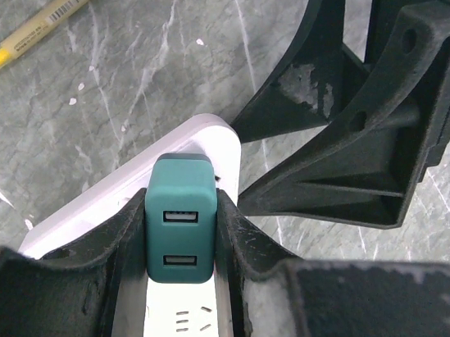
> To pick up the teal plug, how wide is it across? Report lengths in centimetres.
2.5 cm
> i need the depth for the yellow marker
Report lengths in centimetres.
18.3 cm
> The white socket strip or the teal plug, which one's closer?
the teal plug
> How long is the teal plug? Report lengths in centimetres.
5.4 cm
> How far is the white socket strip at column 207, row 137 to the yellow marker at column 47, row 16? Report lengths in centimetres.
11.9 cm
